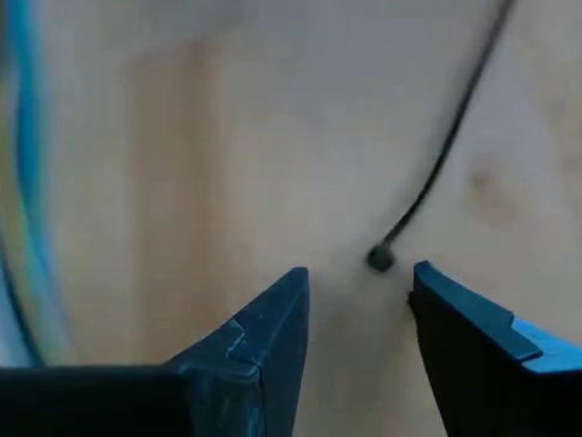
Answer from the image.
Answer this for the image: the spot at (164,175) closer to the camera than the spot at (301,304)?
no
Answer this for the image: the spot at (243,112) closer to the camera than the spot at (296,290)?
no
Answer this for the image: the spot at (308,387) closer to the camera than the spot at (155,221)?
yes
